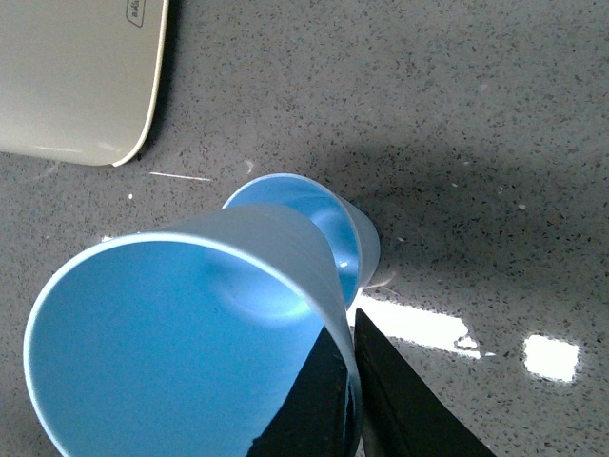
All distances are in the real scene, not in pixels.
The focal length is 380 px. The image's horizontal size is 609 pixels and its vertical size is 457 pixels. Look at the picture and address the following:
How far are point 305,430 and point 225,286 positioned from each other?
109 millimetres

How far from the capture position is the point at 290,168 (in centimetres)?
26.0

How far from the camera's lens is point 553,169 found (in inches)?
7.74

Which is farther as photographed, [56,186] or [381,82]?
[56,186]

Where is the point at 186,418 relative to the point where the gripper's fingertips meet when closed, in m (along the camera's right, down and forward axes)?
(-0.044, 0.034, 0.015)

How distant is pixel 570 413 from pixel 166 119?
33.0 centimetres

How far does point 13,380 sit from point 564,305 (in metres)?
0.50

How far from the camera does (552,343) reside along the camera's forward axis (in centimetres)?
19.9

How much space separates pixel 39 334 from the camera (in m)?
0.09

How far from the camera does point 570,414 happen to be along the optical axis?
7.72 inches

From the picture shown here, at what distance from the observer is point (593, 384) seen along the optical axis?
192 mm

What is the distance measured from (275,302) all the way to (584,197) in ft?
0.54

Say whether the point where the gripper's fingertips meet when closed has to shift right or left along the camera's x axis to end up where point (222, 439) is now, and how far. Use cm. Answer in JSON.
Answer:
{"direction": "left", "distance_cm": 3.3}

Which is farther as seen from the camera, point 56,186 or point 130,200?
point 56,186

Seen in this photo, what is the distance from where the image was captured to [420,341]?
0.23m

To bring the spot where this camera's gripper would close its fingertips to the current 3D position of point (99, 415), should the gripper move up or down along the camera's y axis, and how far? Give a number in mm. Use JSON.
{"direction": "down", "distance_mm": 25}

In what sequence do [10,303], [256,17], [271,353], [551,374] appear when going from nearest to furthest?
[271,353], [551,374], [256,17], [10,303]

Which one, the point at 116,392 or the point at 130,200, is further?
the point at 130,200

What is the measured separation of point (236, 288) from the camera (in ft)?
0.54

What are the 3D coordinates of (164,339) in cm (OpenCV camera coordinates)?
(-4.8, 3.6, 12.8)

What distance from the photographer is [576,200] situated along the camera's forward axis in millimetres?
193

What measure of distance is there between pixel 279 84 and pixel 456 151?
0.13 meters

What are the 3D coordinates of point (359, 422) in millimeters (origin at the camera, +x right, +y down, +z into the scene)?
(11, 40, 80)

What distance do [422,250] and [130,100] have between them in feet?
0.75

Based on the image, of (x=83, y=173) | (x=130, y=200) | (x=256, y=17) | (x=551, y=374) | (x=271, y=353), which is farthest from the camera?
(x=83, y=173)

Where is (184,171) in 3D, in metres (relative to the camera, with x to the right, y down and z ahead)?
(-0.096, -0.048, 0.298)

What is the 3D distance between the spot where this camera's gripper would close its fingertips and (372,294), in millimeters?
143
